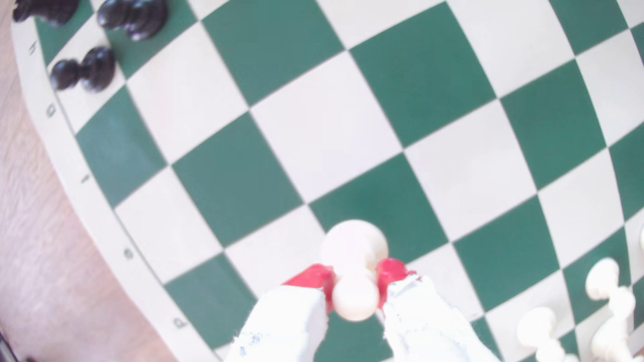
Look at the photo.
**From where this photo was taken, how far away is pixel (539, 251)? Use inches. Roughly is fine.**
~6in.

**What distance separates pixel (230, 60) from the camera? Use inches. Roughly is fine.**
~5in.

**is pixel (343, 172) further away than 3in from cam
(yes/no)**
Yes.

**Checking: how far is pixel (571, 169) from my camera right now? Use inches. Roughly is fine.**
~5in.

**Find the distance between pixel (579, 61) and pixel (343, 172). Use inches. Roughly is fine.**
~4in.

